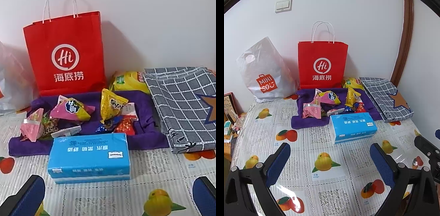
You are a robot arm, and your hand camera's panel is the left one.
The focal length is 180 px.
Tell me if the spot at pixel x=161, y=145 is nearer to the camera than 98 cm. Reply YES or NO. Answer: YES.
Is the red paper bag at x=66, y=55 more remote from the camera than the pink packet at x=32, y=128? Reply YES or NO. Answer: YES.
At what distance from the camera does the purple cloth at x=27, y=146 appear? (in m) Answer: The purple cloth at x=27, y=146 sits about 0.398 m away.
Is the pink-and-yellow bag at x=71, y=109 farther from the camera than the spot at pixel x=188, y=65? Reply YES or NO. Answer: NO.
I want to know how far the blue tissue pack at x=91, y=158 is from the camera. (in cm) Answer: About 32.0 cm.
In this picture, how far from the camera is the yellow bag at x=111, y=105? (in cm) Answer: The camera is 44.7 cm from the yellow bag at x=111, y=105.
